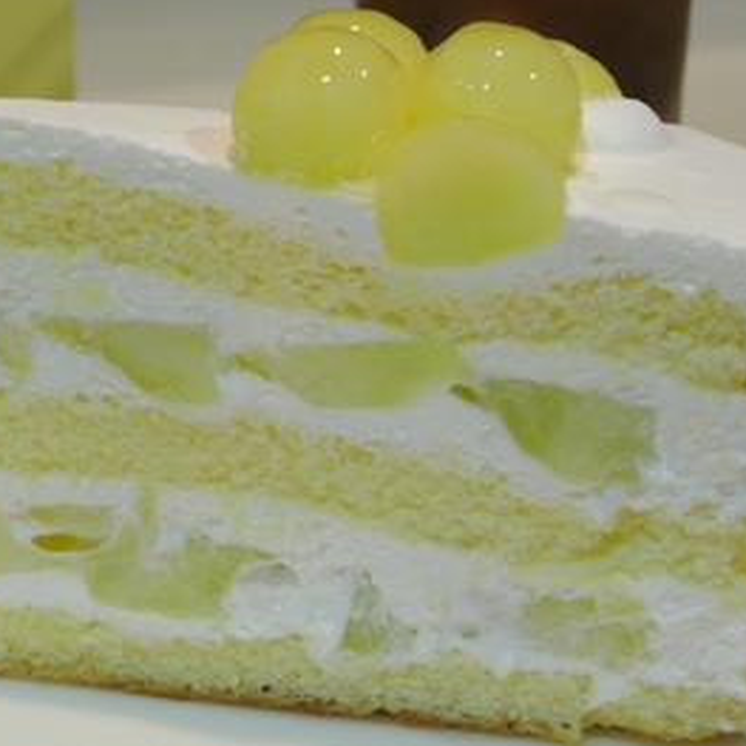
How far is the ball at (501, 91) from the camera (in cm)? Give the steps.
Edge pixels: (419, 72), (581, 125)
True span ≈ 2.5 cm
Span in pixels = √((581 − 419)² + (125 − 72)²) = 170 px
Focal length ≈ 2570 px
Depth = focal length × true span ÷ span in pixels = 2570 × 2.5 ÷ 170 = 37.8 cm
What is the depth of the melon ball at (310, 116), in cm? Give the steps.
Edge pixels: (231, 107), (410, 106)
True span ≈ 2.5 cm
Span in pixels = √((410 − 231)² + (107 − 106)²) = 179 px
Depth = focal length × true span ÷ span in pixels = 2570 × 2.5 ÷ 179 = 35.9 cm
